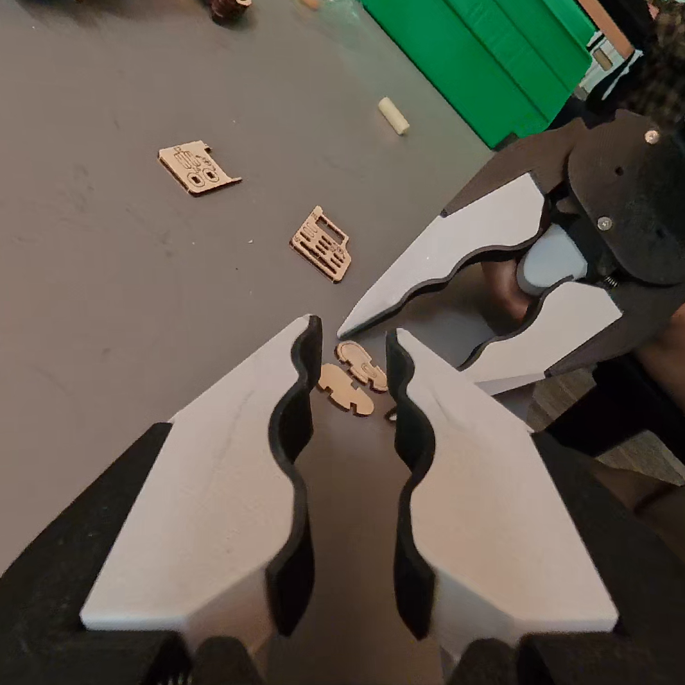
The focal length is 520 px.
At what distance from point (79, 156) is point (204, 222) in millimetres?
47

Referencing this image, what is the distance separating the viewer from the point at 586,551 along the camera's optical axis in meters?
0.069

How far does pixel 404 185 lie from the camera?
13.30 inches

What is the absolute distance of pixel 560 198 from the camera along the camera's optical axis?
0.734 ft

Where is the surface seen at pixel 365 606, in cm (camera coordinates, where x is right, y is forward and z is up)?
(0.8, 16.4, -8.7)

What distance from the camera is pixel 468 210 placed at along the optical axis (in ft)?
0.699

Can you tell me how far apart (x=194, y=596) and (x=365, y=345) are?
0.173 m

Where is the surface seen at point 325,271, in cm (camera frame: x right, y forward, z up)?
(-0.7, 24.0, 3.1)

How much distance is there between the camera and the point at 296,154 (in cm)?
27.9

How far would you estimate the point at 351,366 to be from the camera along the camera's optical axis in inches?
8.56

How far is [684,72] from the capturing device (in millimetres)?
1605

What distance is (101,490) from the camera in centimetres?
8.2

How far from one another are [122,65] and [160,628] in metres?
0.238

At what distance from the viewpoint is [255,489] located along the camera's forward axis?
0.081 m

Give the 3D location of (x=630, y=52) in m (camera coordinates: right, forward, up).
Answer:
(0.791, 1.441, 0.788)
